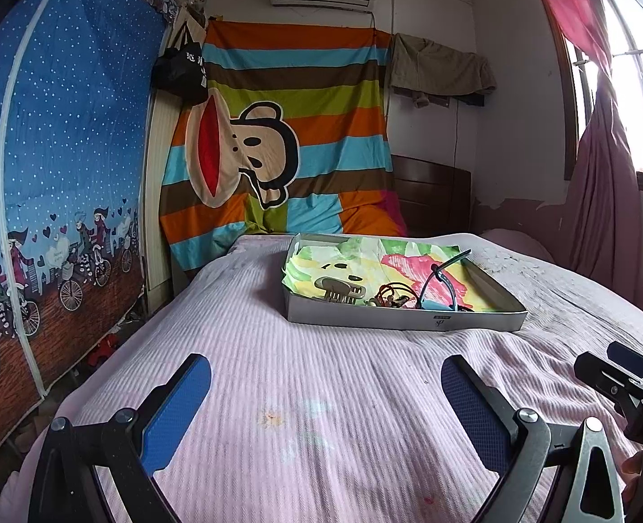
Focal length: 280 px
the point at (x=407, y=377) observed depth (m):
0.225
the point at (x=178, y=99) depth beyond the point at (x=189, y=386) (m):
1.067
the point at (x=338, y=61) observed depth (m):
1.502
